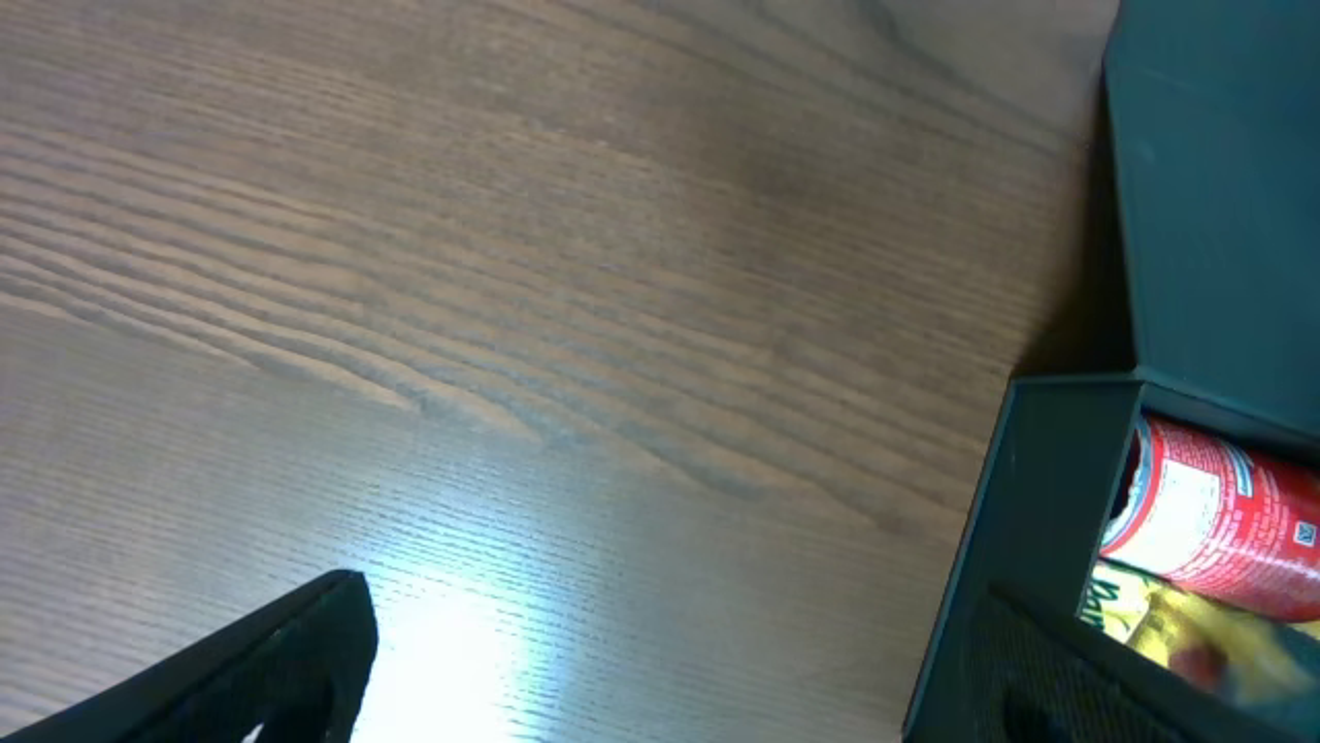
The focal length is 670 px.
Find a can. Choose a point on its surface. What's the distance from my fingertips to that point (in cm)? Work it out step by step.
Where the fingertips would meet: pixel (658, 609), depth ≈ 9.5 cm
Can: pixel (1217, 508), depth ≈ 25.0 cm
Forward = object depth - fingertip depth = 25.0 - 9.5 = 15.5 cm
Right of the fingertips ≈ 21.0 cm
Down from the fingertips ≈ 1.8 cm
Total distance = √(forward² + right² + down²) = √(15.5² + 21.0² + 1.8²) = 26.2 cm
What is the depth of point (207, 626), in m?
0.301
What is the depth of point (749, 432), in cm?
31.5
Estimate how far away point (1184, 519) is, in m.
0.250
